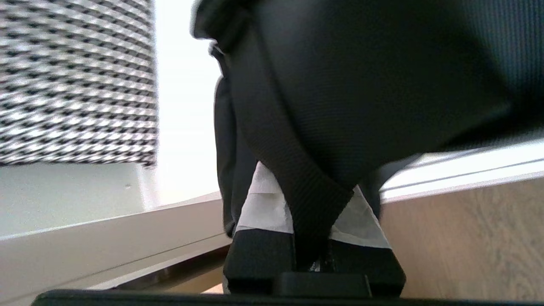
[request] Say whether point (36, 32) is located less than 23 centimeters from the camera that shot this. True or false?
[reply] False.
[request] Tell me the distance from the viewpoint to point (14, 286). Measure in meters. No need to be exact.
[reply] ~0.38 meters.
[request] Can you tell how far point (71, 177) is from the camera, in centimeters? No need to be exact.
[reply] ~44 centimeters.
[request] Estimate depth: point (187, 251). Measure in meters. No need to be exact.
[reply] ~0.60 meters.
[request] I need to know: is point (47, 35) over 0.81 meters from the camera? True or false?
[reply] False.
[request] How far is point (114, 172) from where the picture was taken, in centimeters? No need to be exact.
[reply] ~50 centimeters.
